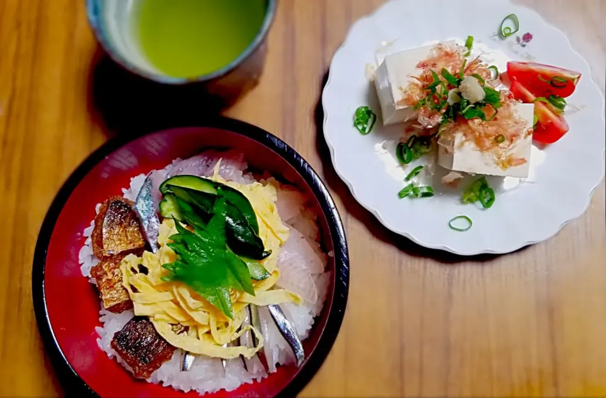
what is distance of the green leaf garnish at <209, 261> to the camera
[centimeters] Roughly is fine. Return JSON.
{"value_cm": 36}
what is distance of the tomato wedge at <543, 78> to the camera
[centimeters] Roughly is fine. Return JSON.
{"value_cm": 40}
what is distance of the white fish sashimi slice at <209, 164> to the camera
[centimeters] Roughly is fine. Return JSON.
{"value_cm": 39}
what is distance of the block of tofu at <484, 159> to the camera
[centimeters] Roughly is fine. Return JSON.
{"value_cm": 39}
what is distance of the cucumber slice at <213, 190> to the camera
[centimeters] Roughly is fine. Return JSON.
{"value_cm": 36}
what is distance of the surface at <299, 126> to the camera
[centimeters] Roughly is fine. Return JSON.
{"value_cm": 40}
